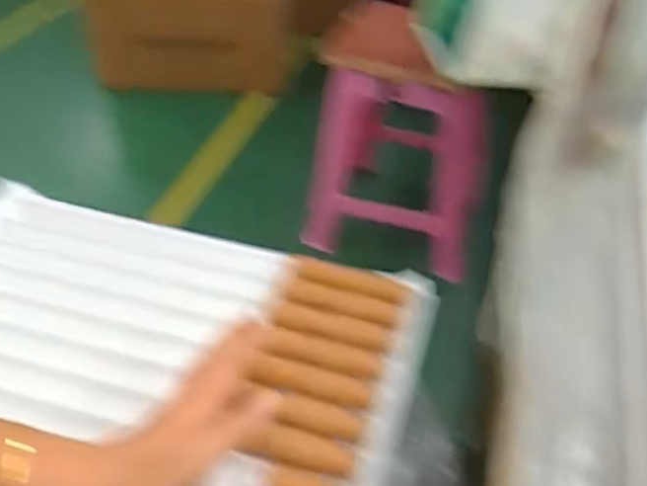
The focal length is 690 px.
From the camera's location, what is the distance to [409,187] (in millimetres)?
1910

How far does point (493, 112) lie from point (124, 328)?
1117 millimetres

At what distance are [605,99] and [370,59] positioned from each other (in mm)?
807

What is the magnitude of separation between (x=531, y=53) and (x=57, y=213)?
0.49 meters

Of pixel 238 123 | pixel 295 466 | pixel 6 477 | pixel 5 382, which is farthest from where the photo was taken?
pixel 238 123

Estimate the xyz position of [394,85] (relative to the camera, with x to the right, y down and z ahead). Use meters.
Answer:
(0.141, -0.313, 1.360)

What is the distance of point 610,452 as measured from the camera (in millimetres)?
380

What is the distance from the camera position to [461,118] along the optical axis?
1.55 meters

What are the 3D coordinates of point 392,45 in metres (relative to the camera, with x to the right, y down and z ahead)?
(0.132, -0.378, 1.314)

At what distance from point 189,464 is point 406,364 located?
0.23 meters

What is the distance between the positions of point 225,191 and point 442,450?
1.46 metres

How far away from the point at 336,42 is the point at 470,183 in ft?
1.52

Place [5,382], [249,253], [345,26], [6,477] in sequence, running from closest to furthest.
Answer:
1. [6,477]
2. [5,382]
3. [249,253]
4. [345,26]

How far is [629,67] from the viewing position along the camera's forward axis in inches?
22.07

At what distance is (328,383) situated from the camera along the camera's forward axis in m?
0.54

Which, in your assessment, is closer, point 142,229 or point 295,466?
point 295,466

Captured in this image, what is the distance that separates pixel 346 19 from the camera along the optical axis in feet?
4.68

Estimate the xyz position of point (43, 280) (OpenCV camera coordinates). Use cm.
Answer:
(-25.7, 3.4, 64.5)

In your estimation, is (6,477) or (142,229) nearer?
(6,477)

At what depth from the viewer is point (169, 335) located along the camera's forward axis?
1.935 ft

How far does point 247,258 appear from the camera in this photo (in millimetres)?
664

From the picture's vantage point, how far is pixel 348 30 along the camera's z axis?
137.4cm

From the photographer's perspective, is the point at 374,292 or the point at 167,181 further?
the point at 167,181
